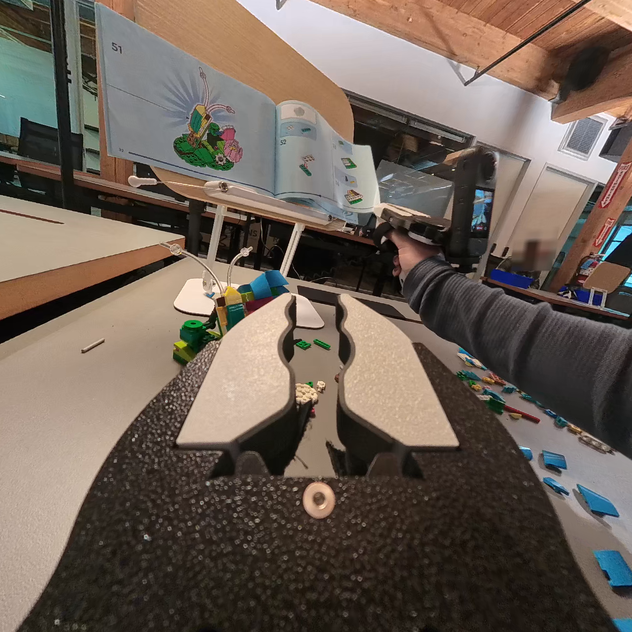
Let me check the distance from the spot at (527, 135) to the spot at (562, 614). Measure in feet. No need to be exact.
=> Around 17 ft.
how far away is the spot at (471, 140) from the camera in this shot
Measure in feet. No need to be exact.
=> Around 12 ft.
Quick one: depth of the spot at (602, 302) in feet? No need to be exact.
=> Around 8 ft.
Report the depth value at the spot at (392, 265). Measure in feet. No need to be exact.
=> Around 7 ft.
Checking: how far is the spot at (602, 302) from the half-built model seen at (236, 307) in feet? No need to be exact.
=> Around 11 ft.
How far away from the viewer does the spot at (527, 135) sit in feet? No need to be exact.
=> Around 12 ft.
